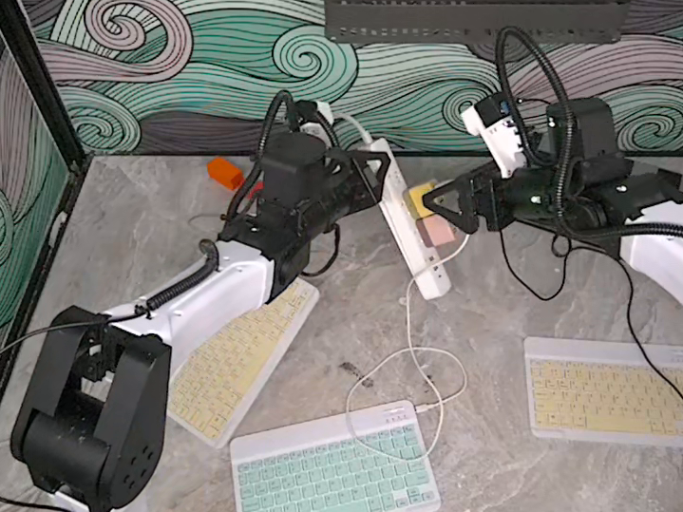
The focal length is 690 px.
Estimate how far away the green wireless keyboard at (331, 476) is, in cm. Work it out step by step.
Endpoints: (232, 499), (430, 454)
Actual size ≈ 25.4 cm
Size in the image = √((430 - 232)² + (499 - 454)²) = 203 px
Depth = focal length · actual size / size in the image = 690 · 25.4 / 203 = 86.3 cm
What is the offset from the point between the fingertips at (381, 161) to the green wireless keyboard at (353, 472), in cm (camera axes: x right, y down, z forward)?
-3.5, 39.8, -2.5
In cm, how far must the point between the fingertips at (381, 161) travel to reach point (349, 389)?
31.5
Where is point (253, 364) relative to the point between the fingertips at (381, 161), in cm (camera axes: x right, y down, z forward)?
-17.2, 27.1, 2.4
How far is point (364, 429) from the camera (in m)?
0.911
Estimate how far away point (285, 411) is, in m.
0.936
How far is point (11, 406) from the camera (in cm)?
93.4
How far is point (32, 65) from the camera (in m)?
1.096
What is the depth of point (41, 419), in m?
0.503
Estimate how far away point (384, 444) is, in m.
0.898
